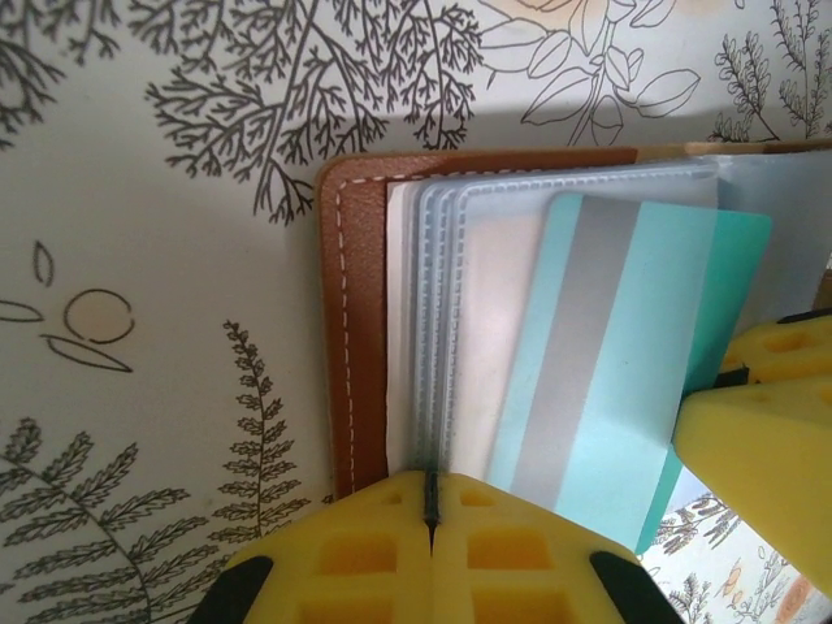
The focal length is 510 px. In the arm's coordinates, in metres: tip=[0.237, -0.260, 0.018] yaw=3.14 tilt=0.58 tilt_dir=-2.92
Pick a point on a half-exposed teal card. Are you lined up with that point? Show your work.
Half-exposed teal card: pixel (611, 350)
Going straight down, the gripper lands at: (411, 479)
Error right in the image ≈ 0.035 m
Error up in the image ≈ 0.024 m
Image right, in the arm's axes = (cos(yaw), sin(yaw)) = (cos(3.14), sin(3.14)) = (-1.000, 0.002)
Image up, in the arm's axes = (-sin(yaw), cos(yaw)) = (-0.002, -1.000)
Move = error right × image right + error up × image up = 0.035 × (-1.000, 0.002) + 0.024 × (-0.002, -1.000) = (-0.035, -0.024) m
New position = tip + move = (0.237, -0.260) + (-0.035, -0.024) = (0.202, -0.284) m
Length of the move = √((-0.035)² + (-0.024)²) = 0.042 m
Lined up (within 0.02 m)? 0.042 ≥ 0.02, so no
